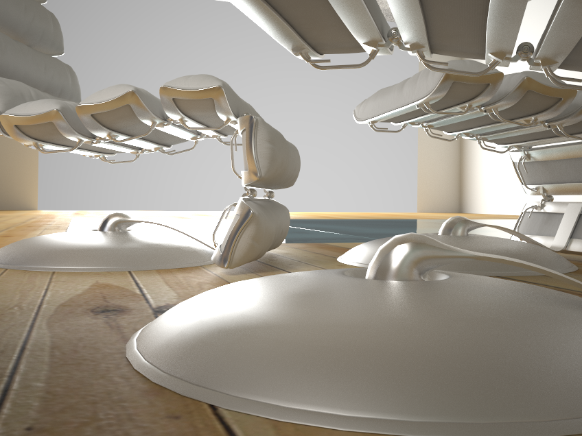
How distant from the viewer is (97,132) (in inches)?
48.2

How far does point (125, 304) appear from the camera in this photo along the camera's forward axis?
0.83 metres

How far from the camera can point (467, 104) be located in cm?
126

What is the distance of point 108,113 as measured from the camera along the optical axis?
1.17 metres

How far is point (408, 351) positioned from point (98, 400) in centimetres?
22

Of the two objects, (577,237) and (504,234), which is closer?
(577,237)

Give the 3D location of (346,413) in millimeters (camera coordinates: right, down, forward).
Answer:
(35, 125, 394)

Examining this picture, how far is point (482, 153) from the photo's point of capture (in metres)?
7.64

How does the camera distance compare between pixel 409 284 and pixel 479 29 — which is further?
pixel 479 29

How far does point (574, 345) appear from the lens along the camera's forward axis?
1.50 ft

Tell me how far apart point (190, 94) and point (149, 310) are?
1.63ft

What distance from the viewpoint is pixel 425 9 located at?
63 cm

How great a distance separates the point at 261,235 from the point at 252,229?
0.10 ft

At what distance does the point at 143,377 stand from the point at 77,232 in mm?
961

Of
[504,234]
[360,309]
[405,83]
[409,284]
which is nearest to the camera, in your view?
[360,309]

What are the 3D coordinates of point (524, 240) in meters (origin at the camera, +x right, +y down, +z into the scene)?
(0.59, 0.06, 1.52)

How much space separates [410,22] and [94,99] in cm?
71

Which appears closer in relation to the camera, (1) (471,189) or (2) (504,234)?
(2) (504,234)

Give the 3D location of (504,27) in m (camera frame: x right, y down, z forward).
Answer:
(0.22, -0.20, 0.62)

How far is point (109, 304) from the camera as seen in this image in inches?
32.5

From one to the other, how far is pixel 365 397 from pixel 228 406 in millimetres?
94

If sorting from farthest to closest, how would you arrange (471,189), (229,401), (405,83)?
(471,189) > (405,83) > (229,401)

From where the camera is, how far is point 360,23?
690 mm
